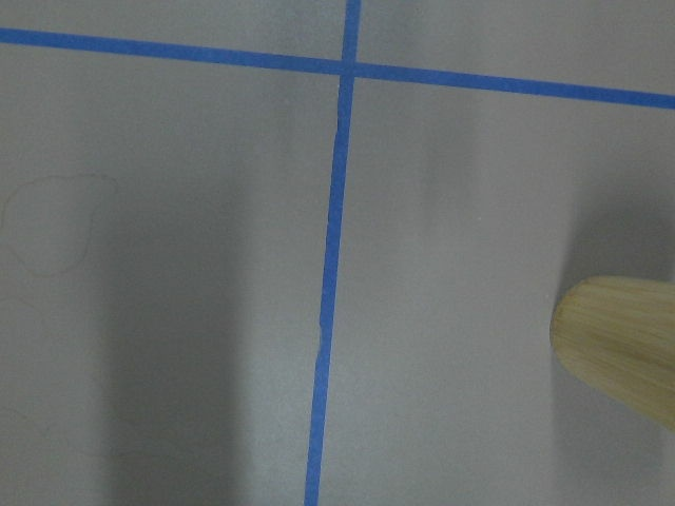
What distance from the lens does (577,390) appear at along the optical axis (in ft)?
1.185

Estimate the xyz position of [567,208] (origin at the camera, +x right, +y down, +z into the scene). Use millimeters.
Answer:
(167, -31, 355)

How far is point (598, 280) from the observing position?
0.341m

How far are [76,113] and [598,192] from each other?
1.227 ft

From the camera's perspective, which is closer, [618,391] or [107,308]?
[618,391]

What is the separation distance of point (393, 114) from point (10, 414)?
13.54 inches

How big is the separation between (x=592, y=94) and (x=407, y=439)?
0.931 ft

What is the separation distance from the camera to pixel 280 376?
1.149 ft

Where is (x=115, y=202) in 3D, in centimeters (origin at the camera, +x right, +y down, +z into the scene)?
(-15.5, -3.4, 33.9)

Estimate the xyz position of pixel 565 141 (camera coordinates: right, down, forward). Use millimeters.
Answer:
(164, -79, 352)

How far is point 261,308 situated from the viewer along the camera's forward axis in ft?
1.139

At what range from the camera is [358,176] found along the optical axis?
34.6 cm

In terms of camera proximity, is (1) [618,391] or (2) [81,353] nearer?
(1) [618,391]

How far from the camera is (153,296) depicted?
0.343m

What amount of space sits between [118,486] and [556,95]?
0.421 m

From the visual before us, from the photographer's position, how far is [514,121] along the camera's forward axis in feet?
1.148

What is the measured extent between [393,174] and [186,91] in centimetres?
15.6

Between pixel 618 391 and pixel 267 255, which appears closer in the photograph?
pixel 618 391

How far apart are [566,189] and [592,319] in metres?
0.099

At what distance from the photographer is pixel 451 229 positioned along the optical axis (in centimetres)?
35.1

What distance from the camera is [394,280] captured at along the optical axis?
35.1 centimetres
